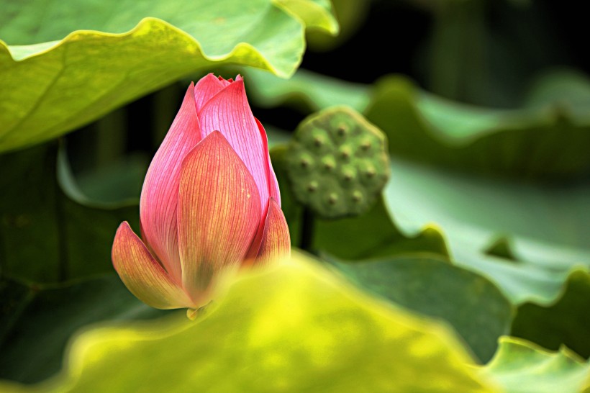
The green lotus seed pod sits eight hundred forty-five millimetres from the camera.
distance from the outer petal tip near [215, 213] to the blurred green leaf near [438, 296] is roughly two hundred eighty-seven millimetres
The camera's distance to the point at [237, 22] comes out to seven hundred ninety-nine millimetres.
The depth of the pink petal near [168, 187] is six hundred eight millimetres.
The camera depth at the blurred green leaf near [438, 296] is eight hundred thirty-nine millimetres.
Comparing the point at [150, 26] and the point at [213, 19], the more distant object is the point at [213, 19].
